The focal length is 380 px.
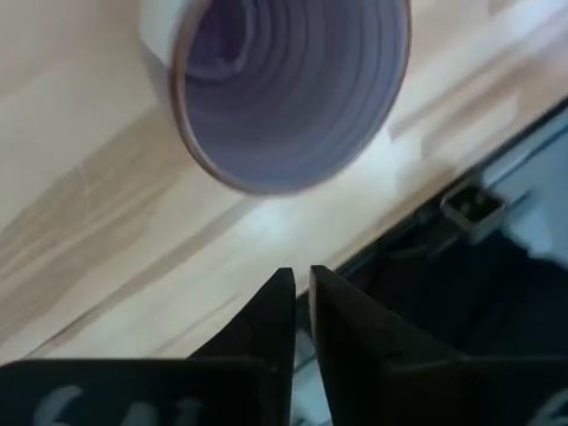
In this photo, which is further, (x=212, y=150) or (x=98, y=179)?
(x=98, y=179)

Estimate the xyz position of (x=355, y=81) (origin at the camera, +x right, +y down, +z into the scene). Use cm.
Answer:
(2.8, -5.2, 15.2)

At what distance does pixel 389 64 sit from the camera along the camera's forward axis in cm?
14.0

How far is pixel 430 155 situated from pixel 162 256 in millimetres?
245

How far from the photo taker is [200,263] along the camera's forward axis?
0.946 feet

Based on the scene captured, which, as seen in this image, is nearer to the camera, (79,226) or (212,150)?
(212,150)

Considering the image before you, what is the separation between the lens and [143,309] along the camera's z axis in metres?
0.287

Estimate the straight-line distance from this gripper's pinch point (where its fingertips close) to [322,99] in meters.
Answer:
0.087

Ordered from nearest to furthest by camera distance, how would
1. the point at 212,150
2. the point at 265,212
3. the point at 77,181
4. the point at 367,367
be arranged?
the point at 367,367, the point at 212,150, the point at 77,181, the point at 265,212

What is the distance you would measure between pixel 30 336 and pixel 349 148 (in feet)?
0.815

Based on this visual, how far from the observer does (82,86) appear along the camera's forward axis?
18.3 centimetres

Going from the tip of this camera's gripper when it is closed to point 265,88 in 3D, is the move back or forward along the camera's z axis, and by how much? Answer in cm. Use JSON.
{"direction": "forward", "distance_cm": 7.5}

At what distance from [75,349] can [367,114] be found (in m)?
0.267

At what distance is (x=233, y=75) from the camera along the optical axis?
0.650 feet

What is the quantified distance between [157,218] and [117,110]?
76 millimetres

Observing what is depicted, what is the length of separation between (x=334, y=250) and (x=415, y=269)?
8.5cm

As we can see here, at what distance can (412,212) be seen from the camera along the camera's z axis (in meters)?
0.384

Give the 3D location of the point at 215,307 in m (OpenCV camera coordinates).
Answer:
(-0.059, 0.081, 0.326)

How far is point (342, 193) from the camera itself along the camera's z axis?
0.321m

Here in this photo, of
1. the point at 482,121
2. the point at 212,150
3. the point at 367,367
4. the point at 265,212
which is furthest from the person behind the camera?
the point at 482,121

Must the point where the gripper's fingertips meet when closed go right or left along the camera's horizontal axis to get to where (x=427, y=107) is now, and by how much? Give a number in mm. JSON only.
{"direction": "right", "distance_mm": 109}

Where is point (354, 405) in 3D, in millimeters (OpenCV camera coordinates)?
(13, 35, 70)

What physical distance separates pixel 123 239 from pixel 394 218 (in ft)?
0.820

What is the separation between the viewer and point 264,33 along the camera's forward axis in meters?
0.190

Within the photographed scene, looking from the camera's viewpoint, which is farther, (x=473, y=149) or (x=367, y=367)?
(x=473, y=149)

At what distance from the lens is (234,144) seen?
149 mm

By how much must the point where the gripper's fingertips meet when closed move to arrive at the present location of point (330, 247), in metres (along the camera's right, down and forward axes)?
(0.038, 0.012, 0.247)
